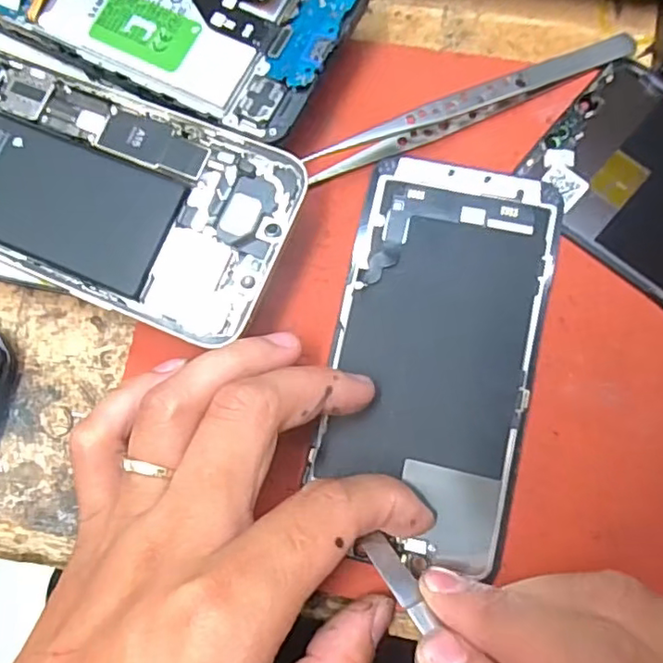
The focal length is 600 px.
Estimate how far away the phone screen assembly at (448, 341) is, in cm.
20.5
